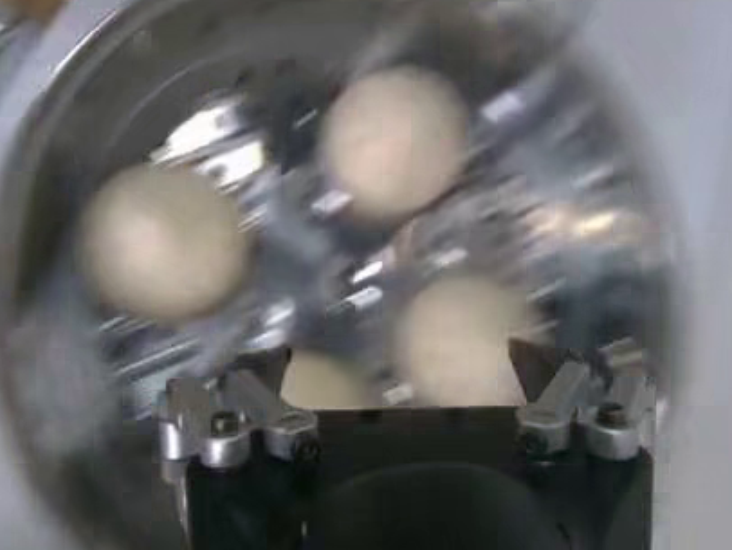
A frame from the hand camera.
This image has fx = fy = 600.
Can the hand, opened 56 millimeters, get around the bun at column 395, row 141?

No.

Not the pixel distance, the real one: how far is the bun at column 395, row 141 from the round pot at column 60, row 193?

15.4 centimeters.

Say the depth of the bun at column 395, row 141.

28.9 centimeters.

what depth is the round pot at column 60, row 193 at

26.3 centimeters.

